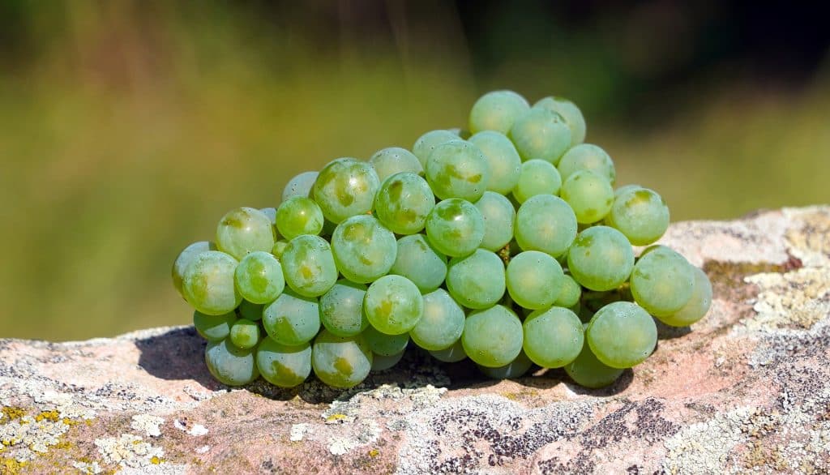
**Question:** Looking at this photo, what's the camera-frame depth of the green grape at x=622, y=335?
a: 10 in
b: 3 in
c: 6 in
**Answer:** a

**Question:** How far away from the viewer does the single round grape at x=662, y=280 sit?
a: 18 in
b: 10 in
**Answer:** b

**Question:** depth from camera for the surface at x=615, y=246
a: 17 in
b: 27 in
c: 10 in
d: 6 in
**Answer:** c

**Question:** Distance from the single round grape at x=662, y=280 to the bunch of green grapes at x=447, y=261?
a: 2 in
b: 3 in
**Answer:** a

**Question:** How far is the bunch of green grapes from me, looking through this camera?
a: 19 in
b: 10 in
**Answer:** b

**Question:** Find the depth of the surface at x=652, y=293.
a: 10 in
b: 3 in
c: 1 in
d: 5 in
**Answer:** a

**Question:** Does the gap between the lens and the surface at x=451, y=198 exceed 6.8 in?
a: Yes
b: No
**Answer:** a

